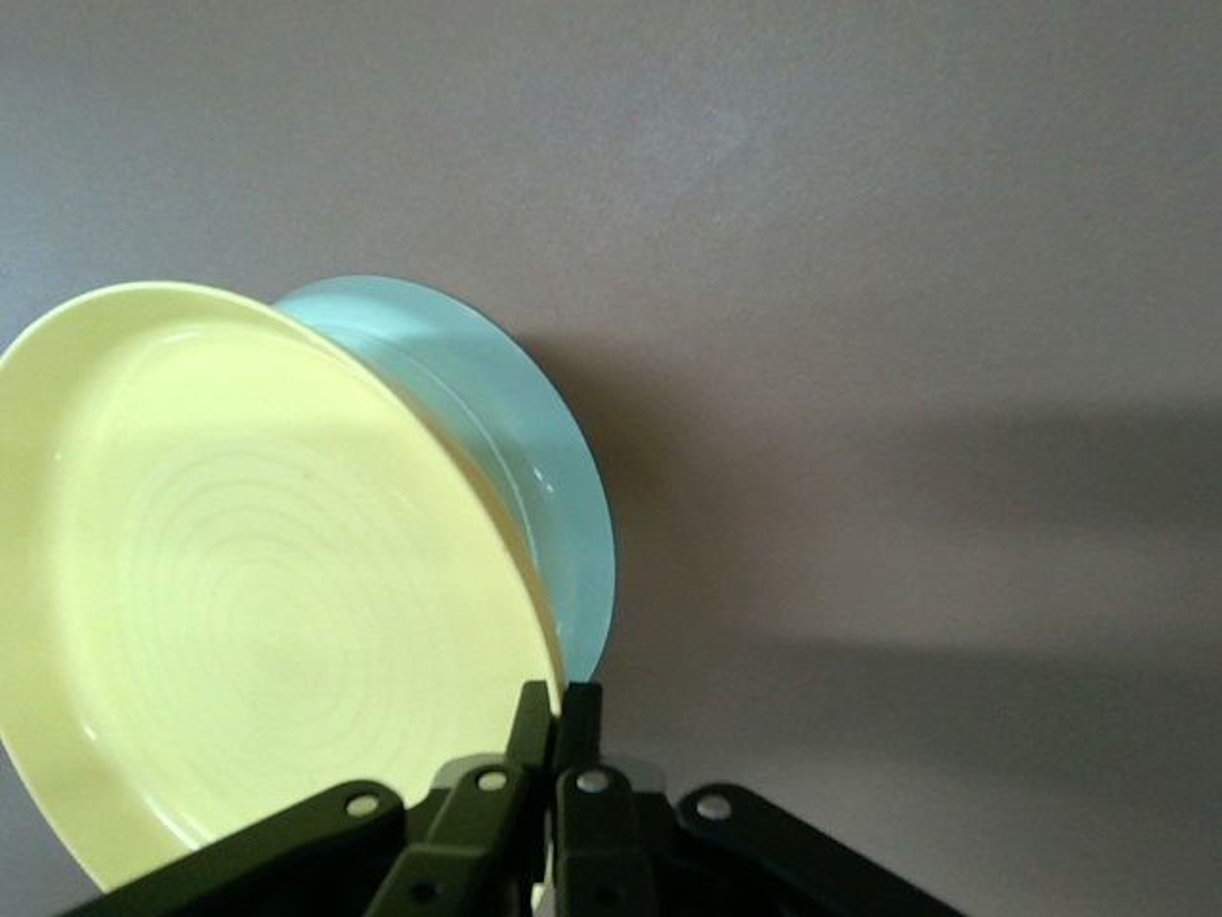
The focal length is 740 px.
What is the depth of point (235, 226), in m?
0.264
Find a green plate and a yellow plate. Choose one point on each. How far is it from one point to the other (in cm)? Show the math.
Green plate: pixel (545, 480), depth ≈ 22.1 cm
Yellow plate: pixel (251, 595), depth ≈ 19.7 cm
Gap in the image plane ≈ 8.2 cm
Depth gap = 22.1 - 19.7 = 2.4 cm
Distance = sqrt(gap in the image plane^2 + depth gap^2) = sqrt(8.2^2 + 2.4^2) = 8.5 cm
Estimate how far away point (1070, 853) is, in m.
0.201
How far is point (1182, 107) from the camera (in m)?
0.158
